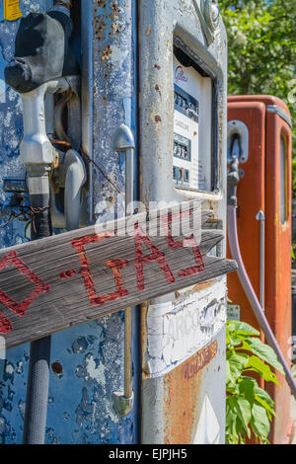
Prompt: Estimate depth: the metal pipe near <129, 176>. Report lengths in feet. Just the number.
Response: 6.1

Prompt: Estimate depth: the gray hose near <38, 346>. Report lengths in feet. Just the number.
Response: 5.7

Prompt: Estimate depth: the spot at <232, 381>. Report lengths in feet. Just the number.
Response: 9.0

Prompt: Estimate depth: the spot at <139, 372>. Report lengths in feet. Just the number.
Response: 6.4

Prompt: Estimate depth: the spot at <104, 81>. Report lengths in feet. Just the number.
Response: 6.3

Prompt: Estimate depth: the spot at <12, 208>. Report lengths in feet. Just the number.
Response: 6.4

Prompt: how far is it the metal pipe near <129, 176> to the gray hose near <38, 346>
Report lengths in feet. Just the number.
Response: 1.5

